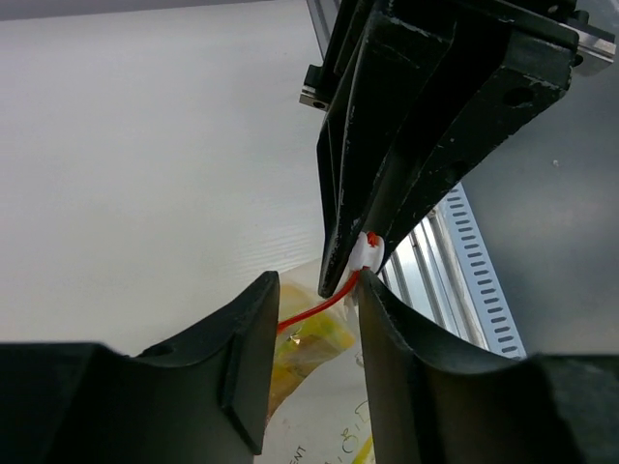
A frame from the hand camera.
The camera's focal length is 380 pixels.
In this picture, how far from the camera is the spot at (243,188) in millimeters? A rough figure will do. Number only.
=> 459
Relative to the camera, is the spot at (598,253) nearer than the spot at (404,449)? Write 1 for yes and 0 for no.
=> 0
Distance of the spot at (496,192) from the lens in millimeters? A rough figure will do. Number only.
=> 486
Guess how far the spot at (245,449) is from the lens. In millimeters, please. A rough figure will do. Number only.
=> 88
